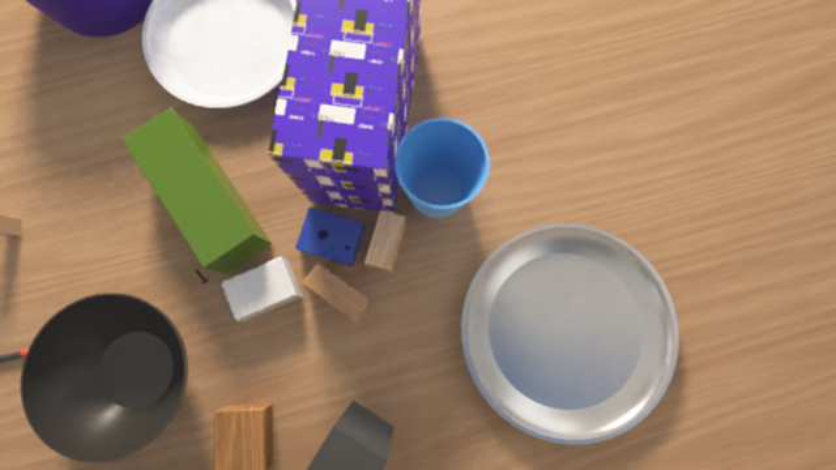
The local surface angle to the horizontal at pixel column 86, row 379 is 47°.
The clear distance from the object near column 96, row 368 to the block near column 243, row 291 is 5.2 centimetres.
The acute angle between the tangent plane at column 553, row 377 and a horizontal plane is 0°.
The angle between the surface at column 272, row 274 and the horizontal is 0°.
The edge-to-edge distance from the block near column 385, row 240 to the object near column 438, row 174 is 1.6 centimetres.
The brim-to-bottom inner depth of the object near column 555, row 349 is 1.6 centimetres.
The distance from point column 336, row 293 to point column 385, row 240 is 7.5 centimetres.
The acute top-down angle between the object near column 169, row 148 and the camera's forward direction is 37°.
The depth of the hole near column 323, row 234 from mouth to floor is 1.5 centimetres.
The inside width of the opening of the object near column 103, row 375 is 15.5 centimetres.
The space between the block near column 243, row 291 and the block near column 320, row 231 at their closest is 1.6 centimetres.
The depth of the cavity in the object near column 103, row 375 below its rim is 5.7 centimetres.
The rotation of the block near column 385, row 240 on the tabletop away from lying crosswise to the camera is 74°.
